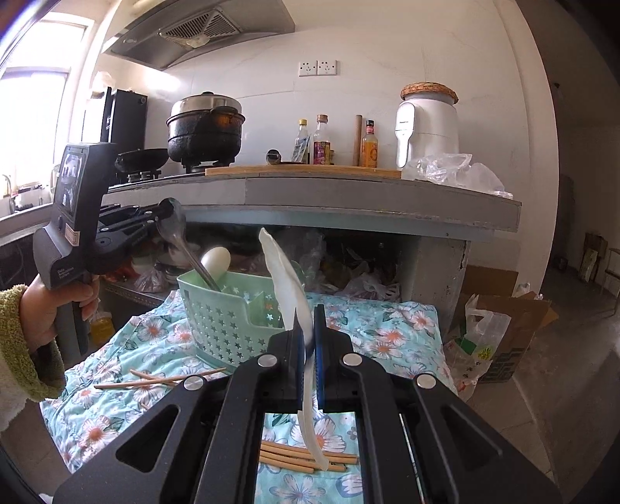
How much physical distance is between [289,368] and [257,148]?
3.597ft

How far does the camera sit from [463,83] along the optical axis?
69.5 cm

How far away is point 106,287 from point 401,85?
64.28 inches

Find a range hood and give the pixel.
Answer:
(202,28)

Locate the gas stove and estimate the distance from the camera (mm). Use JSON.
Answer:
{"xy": [142, 176], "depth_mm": 655}

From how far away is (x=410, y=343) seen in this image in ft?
1.226

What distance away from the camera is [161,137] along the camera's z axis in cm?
108.8

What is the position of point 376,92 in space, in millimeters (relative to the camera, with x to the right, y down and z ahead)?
(299, -704, 815)

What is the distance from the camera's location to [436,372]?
29.3 centimetres

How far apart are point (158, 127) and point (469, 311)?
5.731ft

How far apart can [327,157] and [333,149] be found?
163 millimetres

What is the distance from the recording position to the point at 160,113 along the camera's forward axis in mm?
1038

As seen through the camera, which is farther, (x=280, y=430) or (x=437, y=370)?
(x=437, y=370)

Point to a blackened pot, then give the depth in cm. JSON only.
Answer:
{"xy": [205, 129], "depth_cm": 61.3}

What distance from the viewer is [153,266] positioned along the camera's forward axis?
849 millimetres

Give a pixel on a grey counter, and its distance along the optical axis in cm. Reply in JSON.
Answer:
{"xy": [348, 197], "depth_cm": 43.7}

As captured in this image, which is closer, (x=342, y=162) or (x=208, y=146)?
(x=208, y=146)

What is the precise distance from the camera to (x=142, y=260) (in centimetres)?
87.7

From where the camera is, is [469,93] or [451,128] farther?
[469,93]

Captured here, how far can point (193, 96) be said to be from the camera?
578mm

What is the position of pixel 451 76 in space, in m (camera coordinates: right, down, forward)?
(0.658, -0.820, 0.701)

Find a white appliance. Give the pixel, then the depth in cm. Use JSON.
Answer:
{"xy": [426, 128], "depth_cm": 60.7}
